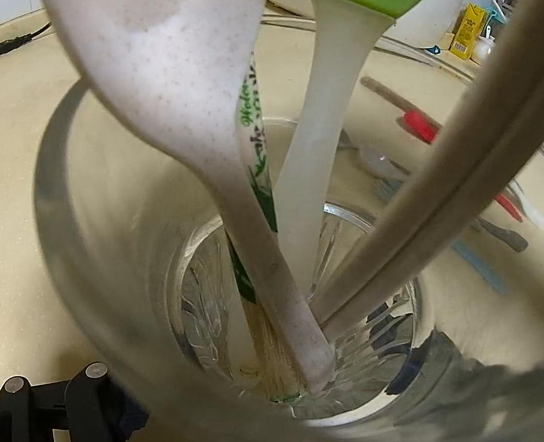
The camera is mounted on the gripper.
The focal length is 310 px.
How far away from the viewer does the spot at pixel x=380, y=79 sit in cm? Round it. Write numbers in words.
Answer:
thirty-one centimetres
How far away from the viewer does the spot at pixel x=254, y=280 sit in cm? Round it. Write numbers in words.
Answer:
six centimetres
How far away from the viewer does the spot at pixel x=414, y=313 sit in cm? Round it. Write numbers in words.
Answer:
fourteen centimetres
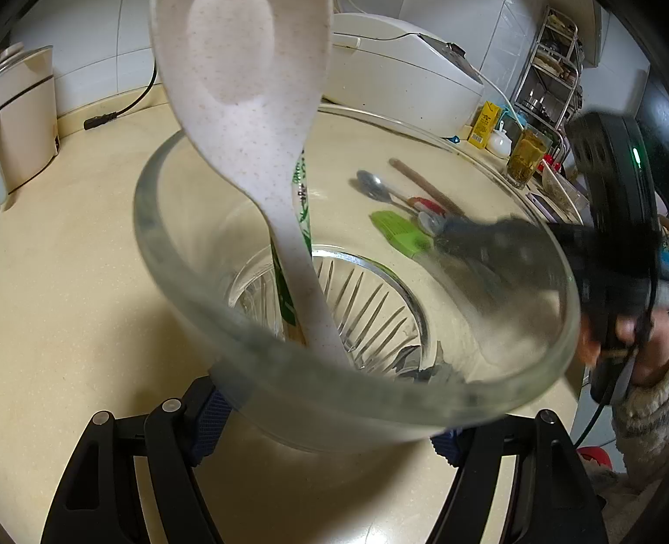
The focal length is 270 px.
How far away from the viewer does the spot at pixel x=383, y=111 sit in cm? Round it. Write numbers in words.
Answer:
thirty-eight centimetres
How far away from the viewer does the spot at pixel x=134, y=386 sit in cm? Round it. Write numbers in words.
Answer:
ten centimetres
How far away from the viewer does the spot at pixel x=307, y=449 sit in cm? Round it. Write numbers in words.
Answer:
ten centimetres
